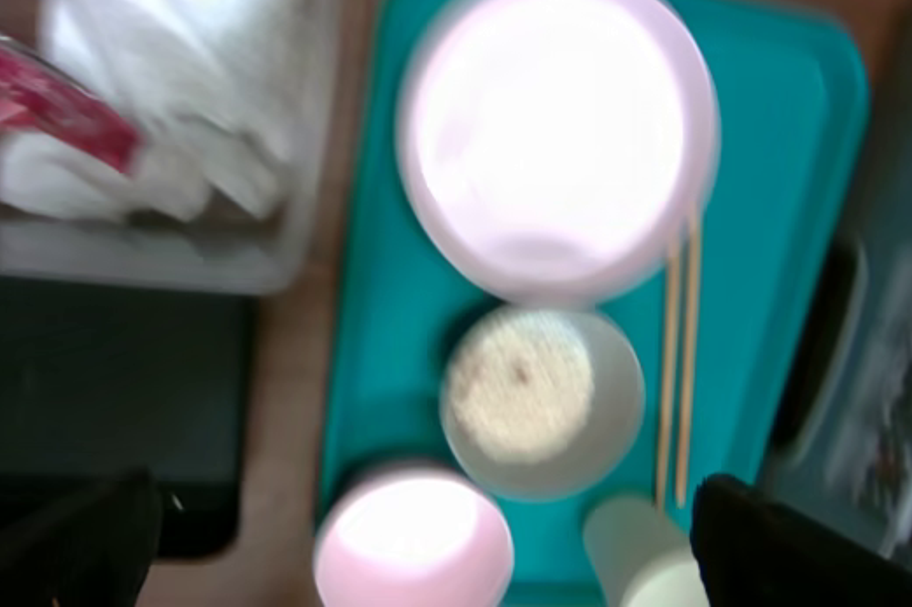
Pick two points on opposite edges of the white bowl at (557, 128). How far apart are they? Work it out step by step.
True size ≈ 18.8 cm
Edge pixels: (399, 140), (718, 140)
Size in the image = 718 - 399 = 319 px
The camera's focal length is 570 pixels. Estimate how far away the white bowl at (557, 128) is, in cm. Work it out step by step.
Distance = focal length × true size / size in the image = 570 × 18.8 / 319 = 33.6 cm
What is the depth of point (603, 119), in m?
0.334
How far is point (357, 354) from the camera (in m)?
0.347
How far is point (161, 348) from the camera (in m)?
0.330
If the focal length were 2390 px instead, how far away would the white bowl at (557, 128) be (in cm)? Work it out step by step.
Distance = focal length × true size / size in the image = 2390 × 18.8 / 319 = 140.9 cm
